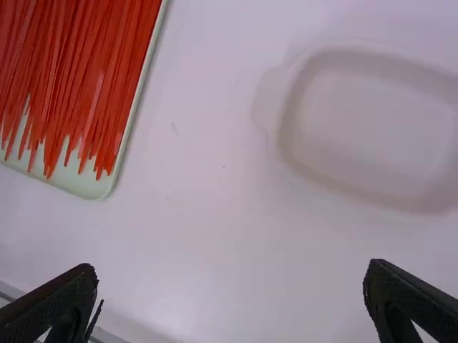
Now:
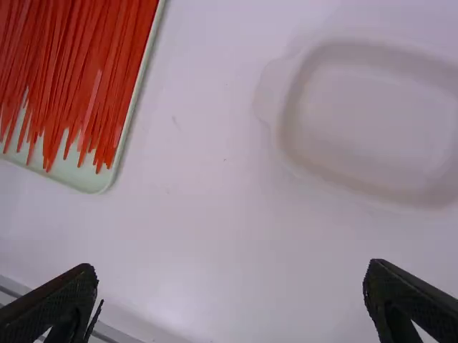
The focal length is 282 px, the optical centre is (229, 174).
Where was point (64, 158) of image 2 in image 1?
[65, 165]
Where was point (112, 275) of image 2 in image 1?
[112, 281]
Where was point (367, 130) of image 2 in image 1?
[365, 136]
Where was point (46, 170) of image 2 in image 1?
[46, 177]
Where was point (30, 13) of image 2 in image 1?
[32, 22]
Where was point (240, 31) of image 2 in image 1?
[239, 39]
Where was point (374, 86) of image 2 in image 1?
[372, 93]
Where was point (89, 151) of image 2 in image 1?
[90, 158]
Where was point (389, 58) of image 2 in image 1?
[386, 65]
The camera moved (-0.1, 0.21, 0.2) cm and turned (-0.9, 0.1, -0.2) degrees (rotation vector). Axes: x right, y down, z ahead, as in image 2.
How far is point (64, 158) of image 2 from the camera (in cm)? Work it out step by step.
Same point in image 1: (65, 165)
Lens distortion: small
With the camera's turn undone = (65, 165) rotated by (0.9, -0.1, 0.2) degrees = (64, 160)
Shift in y = 160 - 158 = 2 px, too small to triangulate
Estimated depth: about 35.4 cm
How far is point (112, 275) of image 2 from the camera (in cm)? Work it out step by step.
Same point in image 1: (112, 281)
Lens distortion: small
With the camera's turn undone = (112, 281) rotated by (0.9, -0.1, 0.2) degrees = (112, 276)
Shift in y = 276 - 275 = 1 px, too small to triangulate
Estimated depth: about 35.9 cm
